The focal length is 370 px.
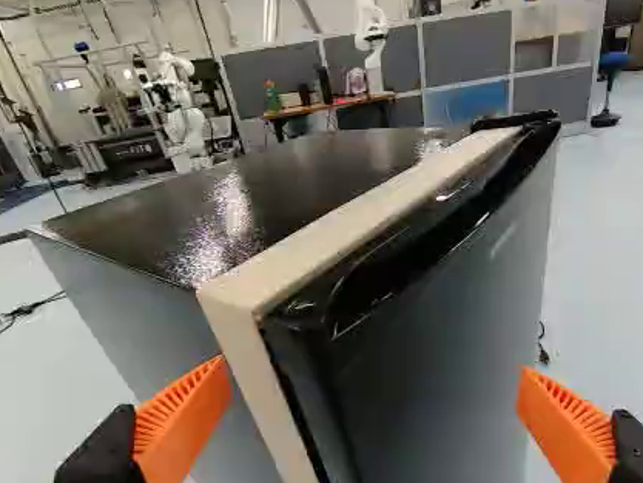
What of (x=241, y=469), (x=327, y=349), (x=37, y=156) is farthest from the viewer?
(x=37, y=156)

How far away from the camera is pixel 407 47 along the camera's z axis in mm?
3450

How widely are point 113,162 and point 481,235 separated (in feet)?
19.993

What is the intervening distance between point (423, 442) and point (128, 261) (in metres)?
0.252

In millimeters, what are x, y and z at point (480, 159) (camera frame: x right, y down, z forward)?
(157, -80, 356)

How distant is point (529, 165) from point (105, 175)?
6.127 meters

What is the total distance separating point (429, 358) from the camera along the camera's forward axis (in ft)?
0.808

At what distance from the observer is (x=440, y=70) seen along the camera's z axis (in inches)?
139.37

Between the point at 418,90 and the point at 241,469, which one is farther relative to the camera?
the point at 418,90

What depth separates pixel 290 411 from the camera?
0.675ft

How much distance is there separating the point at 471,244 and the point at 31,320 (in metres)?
2.539

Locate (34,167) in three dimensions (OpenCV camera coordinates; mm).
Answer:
(-4442, -1103, 6663)

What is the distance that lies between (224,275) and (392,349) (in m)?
0.106

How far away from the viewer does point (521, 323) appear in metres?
0.437

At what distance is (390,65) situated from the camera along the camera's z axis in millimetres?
3484

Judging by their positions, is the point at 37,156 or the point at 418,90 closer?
the point at 418,90

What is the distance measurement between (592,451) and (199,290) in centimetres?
19.4

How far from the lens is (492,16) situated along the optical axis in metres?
3.419

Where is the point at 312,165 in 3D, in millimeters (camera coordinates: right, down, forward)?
(-8, -84, 445)

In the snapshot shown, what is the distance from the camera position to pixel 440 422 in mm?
280

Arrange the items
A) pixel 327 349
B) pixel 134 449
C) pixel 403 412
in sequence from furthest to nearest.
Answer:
1. pixel 403 412
2. pixel 327 349
3. pixel 134 449

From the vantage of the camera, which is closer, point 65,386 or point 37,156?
point 65,386

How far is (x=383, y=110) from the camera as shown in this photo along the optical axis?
3258mm
